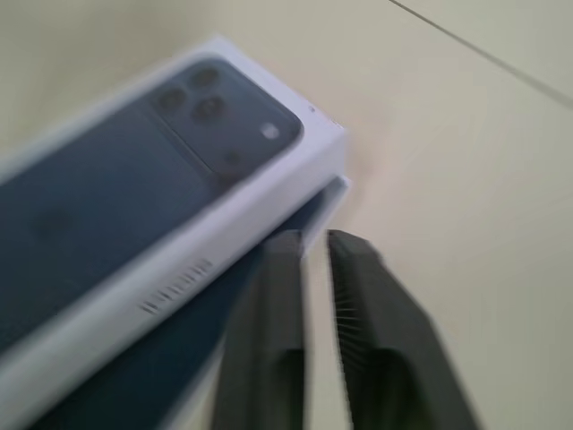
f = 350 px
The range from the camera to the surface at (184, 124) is 13.6 centimetres.
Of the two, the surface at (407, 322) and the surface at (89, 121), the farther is the surface at (89, 121).
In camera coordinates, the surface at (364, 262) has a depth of 7.7 centimetres.
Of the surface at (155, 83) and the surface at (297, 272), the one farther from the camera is the surface at (155, 83).
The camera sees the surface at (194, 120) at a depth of 13.6 centimetres.
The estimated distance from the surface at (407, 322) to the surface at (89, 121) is 13.3 centimetres.
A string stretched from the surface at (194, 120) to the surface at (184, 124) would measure 0.4 centimetres.
